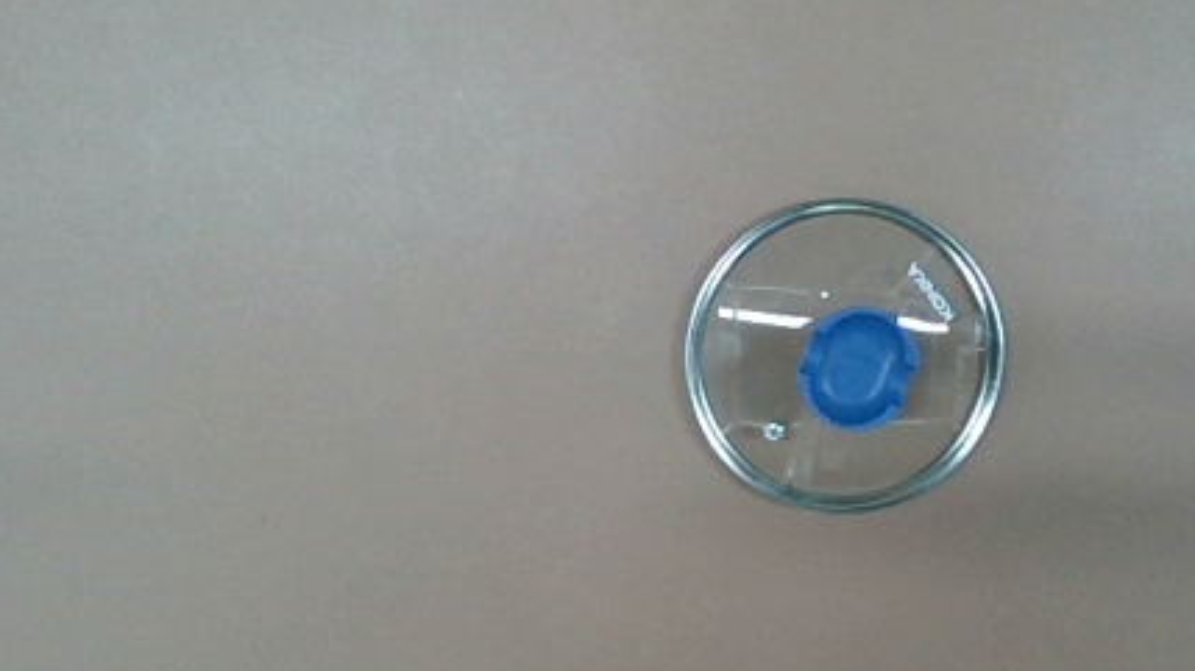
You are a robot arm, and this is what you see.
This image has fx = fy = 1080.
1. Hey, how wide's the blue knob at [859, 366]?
53 millimeters.
